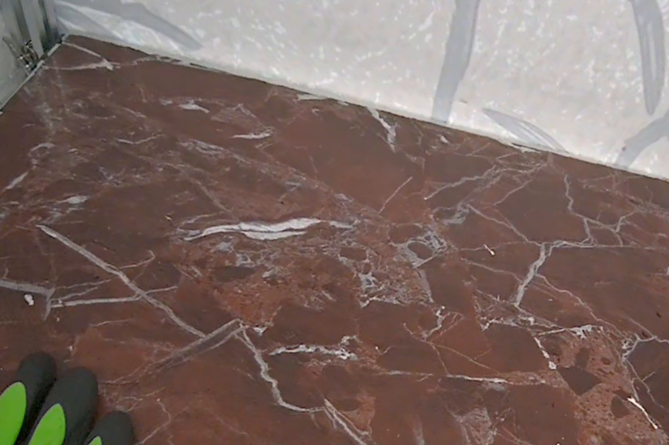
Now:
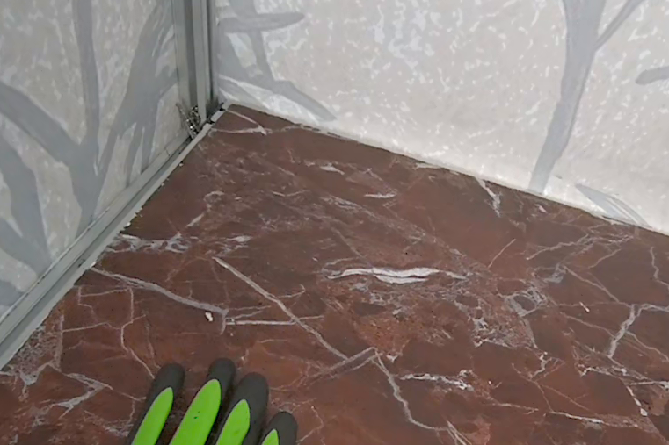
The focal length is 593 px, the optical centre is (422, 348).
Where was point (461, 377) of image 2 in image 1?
[342, 345]
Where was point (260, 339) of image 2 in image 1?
[95, 322]
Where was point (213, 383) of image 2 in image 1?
[16, 386]
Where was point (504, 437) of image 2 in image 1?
[391, 411]
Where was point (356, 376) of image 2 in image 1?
[215, 355]
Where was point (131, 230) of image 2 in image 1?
out of view
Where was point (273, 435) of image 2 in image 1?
[97, 444]
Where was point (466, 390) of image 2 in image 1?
[348, 359]
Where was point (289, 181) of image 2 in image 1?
[139, 125]
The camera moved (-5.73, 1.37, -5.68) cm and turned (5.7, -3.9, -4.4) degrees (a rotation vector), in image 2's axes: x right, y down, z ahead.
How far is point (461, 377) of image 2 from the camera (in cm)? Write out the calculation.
Match in image 1: (342, 345)
Lens distortion: small
With the camera's turn undone = (342, 345) rotated by (-5.7, 3.9, 4.4) degrees = (381, 399)
Disparity in x = 381 − 461 = -80 px
Pixels from centre = 381 − 422 = -41 px
Depth = (focal length × move right − pixels from centre × move ahead) / disparity = (593 × (-5.73) − (-41) × (-5.68)) / (-80) = (-3397.89 − 232.88) / (-80) = -3630.77 / (-80) = 45.4 cm
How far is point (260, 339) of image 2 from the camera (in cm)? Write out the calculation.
Match in image 1: (95, 322)
Lens distortion: small
With the camera's turn undone = (95, 322) rotated by (-5.7, 3.9, 4.4) degrees = (147, 358)
Disparity in x = 147 − 260 = -113 px
Pixels from centre = 147 − 422 = -275 px
Depth = (focal length × move right − pixels from centre × move ahead) / disparity = (593 × (-5.73) − (-275) × (-5.68)) / (-113) = (-3397.89 − 1562) / (-113) = -4959.89 / (-113) = 43.9 cm
